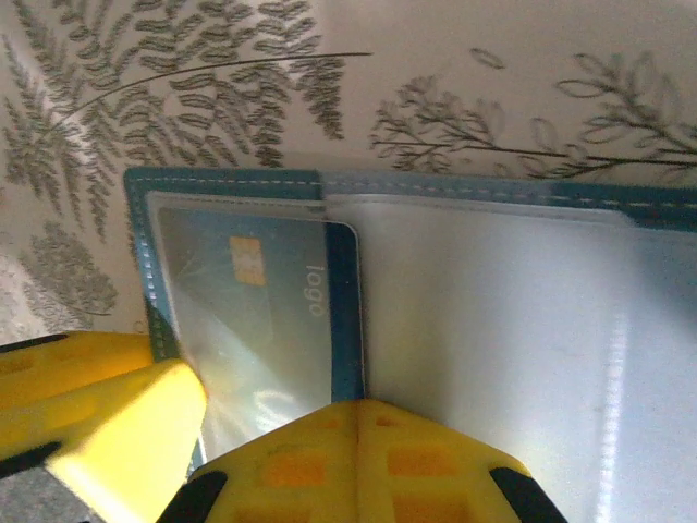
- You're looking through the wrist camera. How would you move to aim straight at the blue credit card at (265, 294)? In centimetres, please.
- 2.1cm left and 2.4cm up
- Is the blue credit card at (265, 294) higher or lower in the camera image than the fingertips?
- higher
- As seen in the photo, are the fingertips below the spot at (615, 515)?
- no
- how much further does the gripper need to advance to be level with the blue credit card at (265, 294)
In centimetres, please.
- about 1.4cm
